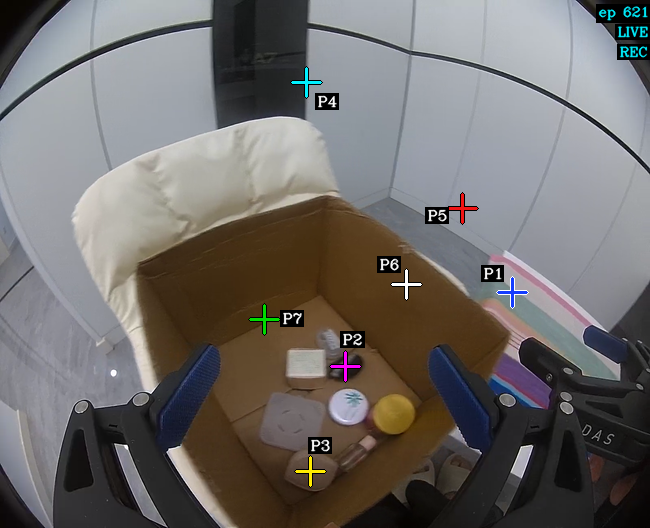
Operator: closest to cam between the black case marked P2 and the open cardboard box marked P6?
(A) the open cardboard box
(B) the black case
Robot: (A) the open cardboard box
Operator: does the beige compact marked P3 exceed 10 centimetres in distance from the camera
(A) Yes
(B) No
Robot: (A) Yes
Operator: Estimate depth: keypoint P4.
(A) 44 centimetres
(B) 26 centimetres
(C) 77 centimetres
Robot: (C) 77 centimetres
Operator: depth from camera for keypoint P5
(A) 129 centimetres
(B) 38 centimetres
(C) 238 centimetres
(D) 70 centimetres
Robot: (A) 129 centimetres
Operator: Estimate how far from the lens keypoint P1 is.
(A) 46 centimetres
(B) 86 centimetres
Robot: (A) 46 centimetres
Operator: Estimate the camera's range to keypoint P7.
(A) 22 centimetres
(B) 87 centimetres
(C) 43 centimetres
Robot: (C) 43 centimetres
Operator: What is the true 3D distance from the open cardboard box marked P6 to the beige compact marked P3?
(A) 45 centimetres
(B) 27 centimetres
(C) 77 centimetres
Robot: (B) 27 centimetres
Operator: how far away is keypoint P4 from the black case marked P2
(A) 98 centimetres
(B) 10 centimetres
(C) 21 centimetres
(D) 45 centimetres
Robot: (A) 98 centimetres
